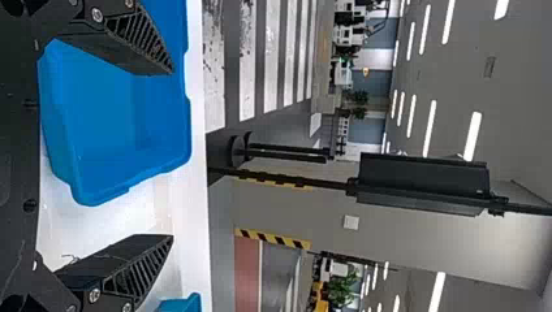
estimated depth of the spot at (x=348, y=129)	13.21 m
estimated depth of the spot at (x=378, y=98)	12.63 m
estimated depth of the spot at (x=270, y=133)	3.84 m
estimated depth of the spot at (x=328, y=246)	2.68 m
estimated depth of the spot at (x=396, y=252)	2.51 m
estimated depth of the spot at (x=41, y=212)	0.35 m
